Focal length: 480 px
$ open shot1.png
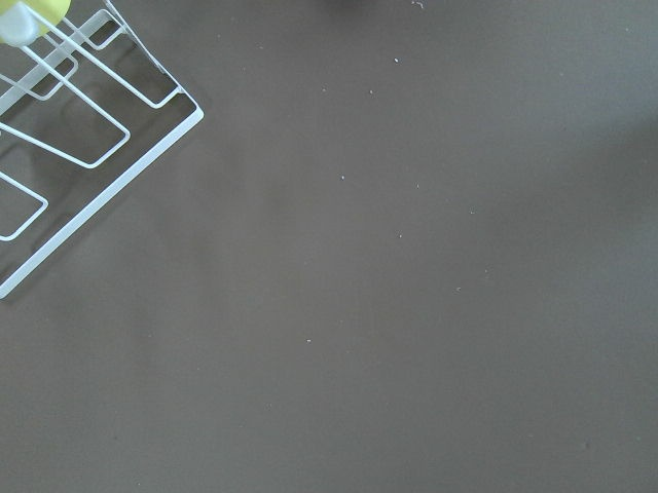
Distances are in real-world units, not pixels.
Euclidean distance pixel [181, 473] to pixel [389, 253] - 9 inches
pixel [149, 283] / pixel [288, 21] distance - 10 inches
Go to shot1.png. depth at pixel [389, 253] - 15 inches
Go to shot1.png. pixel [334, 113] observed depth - 16 inches
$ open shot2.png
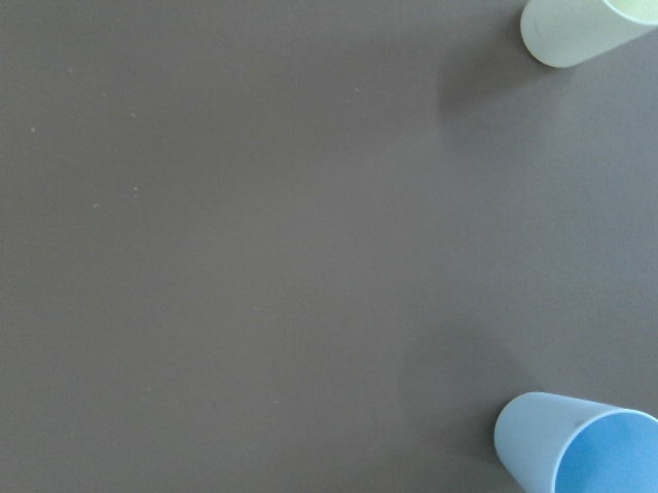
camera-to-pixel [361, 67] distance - 13 inches
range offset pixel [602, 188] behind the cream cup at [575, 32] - 2 inches
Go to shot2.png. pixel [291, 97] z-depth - 12 inches
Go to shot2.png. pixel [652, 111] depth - 14 inches
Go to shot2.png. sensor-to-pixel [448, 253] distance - 13 inches
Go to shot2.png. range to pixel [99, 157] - 11 inches
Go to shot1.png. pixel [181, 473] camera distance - 14 inches
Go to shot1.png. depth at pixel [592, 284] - 14 inches
